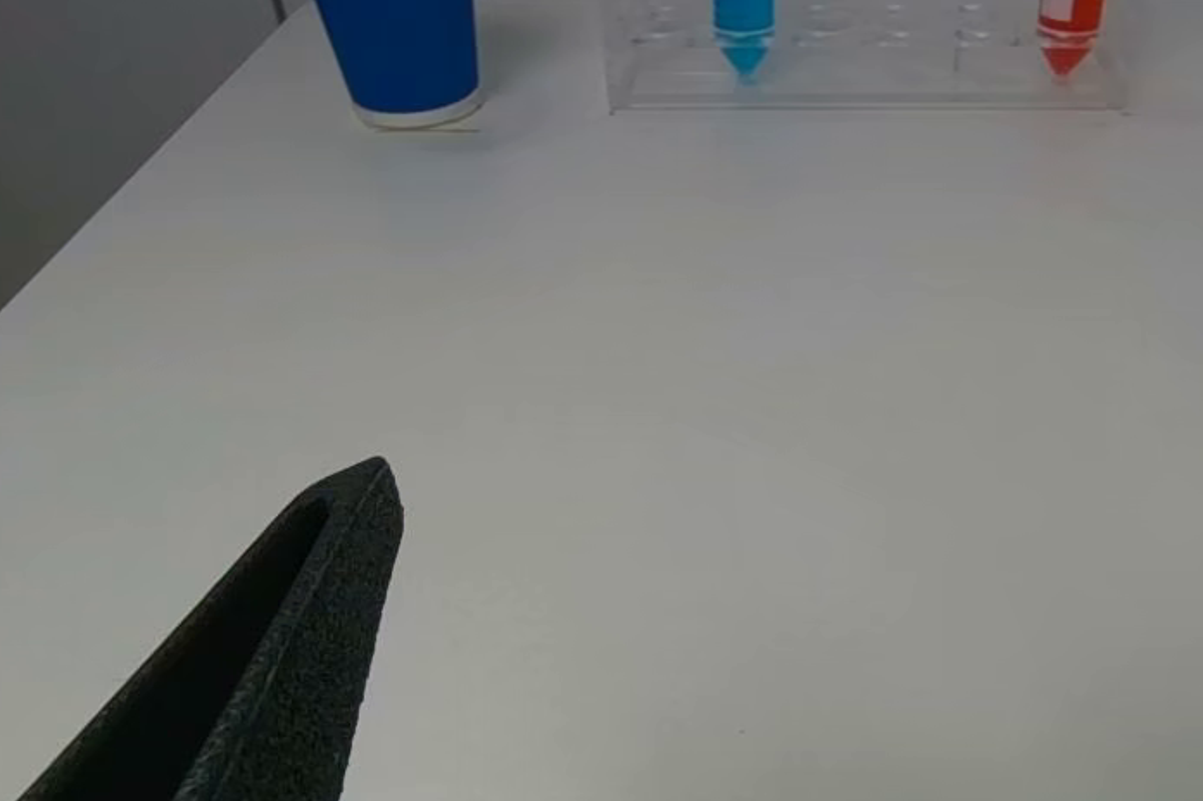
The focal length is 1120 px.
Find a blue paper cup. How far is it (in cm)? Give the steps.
Location: (403, 40)
Opposite edges: (323, 20), (471, 9)
Size in the image = sqrt((471 - 323)**2 + (20 - 9)**2) = 148 px
Physical size ~ 6.3 cm
Depth = focal length * physical size / size in the image = 1120 * 6.3 / 148 = 47.7 cm
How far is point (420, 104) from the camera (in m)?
0.51
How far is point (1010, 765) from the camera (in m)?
0.25
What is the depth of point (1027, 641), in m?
0.28
